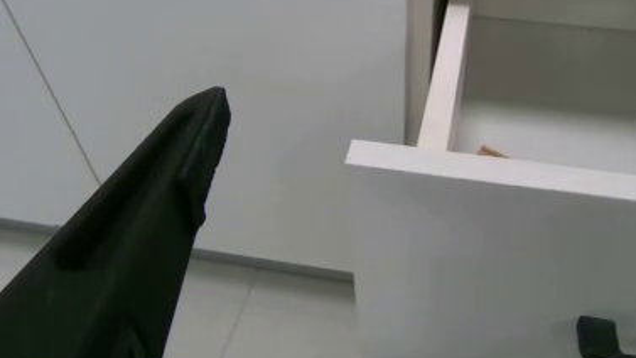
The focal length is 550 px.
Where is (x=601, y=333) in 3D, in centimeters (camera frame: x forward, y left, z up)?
(29.6, -16.2, -8.9)

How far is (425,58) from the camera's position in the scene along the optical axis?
456 millimetres

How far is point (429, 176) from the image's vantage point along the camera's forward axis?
0.261 m

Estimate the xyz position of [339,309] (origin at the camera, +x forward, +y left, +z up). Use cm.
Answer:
(73.5, -3.2, -17.1)

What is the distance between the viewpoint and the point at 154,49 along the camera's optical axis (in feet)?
1.723

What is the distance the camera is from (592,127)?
1.638ft

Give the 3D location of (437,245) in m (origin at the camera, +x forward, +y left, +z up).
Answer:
(0.296, -0.066, -0.037)

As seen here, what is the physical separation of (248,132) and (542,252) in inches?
13.93

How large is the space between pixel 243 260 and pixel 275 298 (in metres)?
0.072

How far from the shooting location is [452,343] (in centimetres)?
36.1

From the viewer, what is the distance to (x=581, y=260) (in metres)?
0.274

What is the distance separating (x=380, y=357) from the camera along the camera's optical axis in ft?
1.304

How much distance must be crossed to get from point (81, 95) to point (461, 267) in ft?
1.489

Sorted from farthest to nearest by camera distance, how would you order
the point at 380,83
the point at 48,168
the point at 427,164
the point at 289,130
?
1. the point at 48,168
2. the point at 289,130
3. the point at 380,83
4. the point at 427,164

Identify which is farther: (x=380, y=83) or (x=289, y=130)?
(x=289, y=130)

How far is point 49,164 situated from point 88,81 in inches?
6.42

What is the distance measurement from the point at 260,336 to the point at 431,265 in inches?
18.39

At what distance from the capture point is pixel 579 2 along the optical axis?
1.924ft

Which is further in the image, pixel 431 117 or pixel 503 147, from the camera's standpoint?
pixel 503 147

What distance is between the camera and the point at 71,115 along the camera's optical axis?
24.46 inches

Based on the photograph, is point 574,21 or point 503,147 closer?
point 503,147

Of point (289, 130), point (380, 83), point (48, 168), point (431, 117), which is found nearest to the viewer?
point (431, 117)

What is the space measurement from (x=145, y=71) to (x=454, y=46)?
0.310 metres
